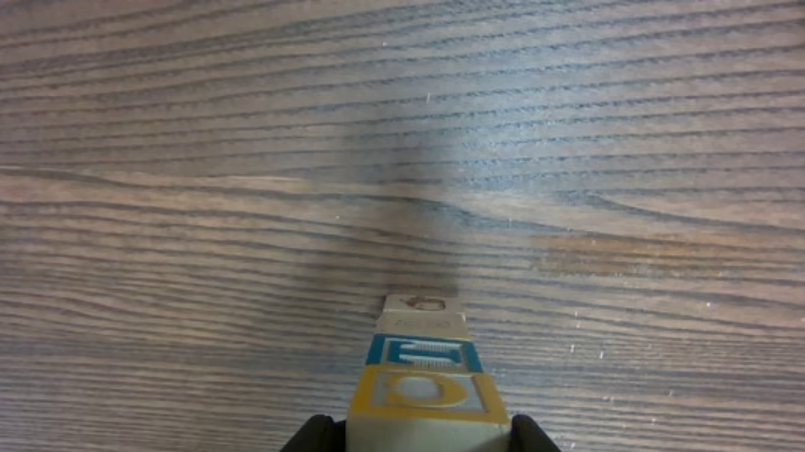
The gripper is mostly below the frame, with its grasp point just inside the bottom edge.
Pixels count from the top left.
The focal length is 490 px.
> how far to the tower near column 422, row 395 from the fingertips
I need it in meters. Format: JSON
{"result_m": 0.011}
